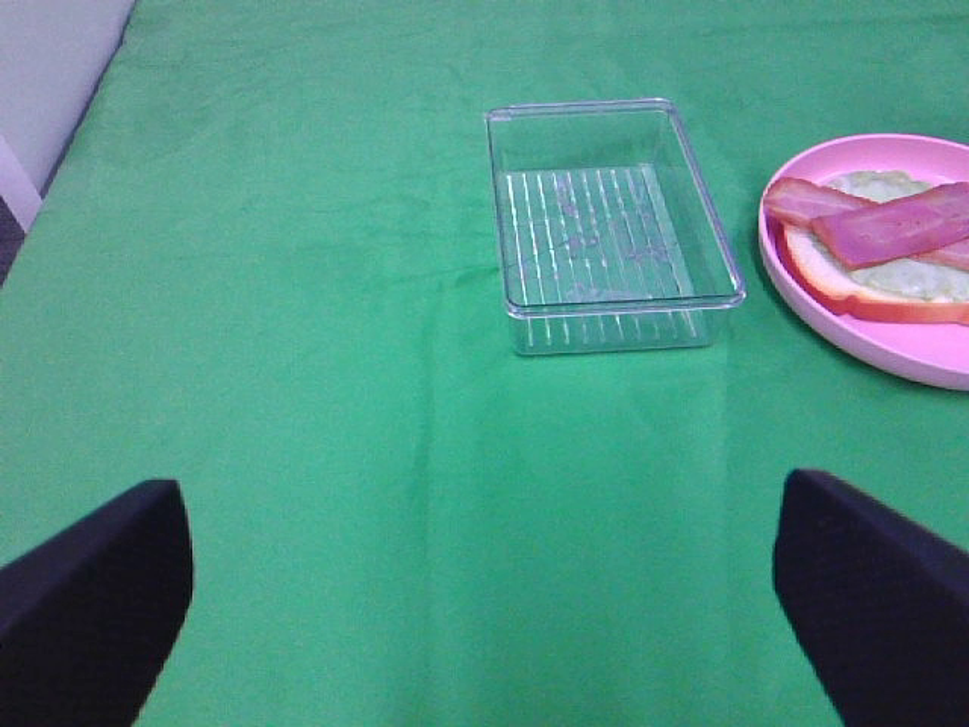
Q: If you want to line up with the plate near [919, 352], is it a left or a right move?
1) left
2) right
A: 2
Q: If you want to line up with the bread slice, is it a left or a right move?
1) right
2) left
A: 1
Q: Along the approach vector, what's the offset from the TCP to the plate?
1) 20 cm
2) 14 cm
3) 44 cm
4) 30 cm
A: 4
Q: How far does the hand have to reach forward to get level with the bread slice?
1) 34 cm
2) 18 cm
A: 1
